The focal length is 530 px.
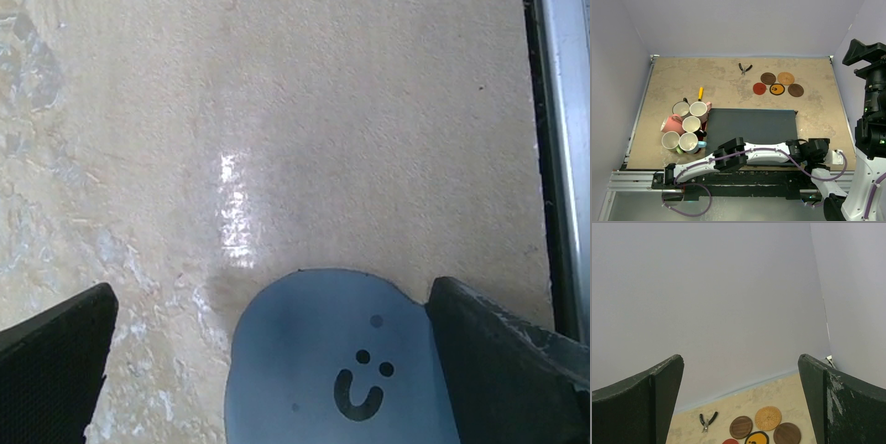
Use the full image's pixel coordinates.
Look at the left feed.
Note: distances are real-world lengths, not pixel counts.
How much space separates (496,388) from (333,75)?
3.83 inches

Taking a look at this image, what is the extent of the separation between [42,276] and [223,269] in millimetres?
71

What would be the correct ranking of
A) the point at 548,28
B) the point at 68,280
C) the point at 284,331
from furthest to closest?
1. the point at 68,280
2. the point at 284,331
3. the point at 548,28

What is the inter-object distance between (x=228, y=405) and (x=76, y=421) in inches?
2.16

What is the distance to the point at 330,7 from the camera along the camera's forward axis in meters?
0.16

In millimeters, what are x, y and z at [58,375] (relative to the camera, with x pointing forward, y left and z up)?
(113, 49, -32)

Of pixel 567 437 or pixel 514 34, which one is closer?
pixel 567 437

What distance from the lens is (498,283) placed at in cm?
14.3

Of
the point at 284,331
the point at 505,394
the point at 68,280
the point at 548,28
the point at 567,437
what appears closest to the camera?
the point at 567,437

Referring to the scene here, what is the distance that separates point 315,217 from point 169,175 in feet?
0.17

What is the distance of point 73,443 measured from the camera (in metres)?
0.12

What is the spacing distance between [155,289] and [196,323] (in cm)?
1.8

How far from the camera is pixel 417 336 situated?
0.15 meters

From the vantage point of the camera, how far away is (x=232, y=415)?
6.58 inches

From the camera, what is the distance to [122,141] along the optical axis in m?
0.18

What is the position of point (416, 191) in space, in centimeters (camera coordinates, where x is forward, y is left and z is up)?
(15.0, -3.4, 0.9)

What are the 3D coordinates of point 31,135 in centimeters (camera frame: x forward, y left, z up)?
(19.2, 9.5, 3.1)

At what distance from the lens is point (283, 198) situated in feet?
0.53

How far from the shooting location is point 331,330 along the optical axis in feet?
0.51

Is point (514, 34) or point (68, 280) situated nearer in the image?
point (514, 34)

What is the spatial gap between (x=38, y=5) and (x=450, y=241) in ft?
0.54

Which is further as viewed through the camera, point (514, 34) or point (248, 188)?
point (248, 188)

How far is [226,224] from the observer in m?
0.17
